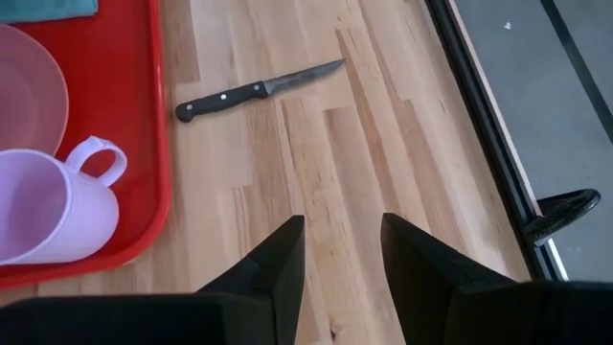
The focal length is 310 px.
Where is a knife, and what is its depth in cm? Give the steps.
Pixel: (214, 103)
Endpoints: (176, 115), (342, 63)
Span in pixels = √((342 - 176)² + (115 - 63)²) = 174 px
Physical span ≈ 20.9 cm
Depth = focal length · physical span / span in pixels = 310 · 20.9 / 174 = 37.2 cm
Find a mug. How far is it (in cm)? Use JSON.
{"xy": [50, 236], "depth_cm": 22.1}
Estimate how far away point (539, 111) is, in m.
1.438
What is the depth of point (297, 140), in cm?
36.0
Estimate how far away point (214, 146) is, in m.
0.349
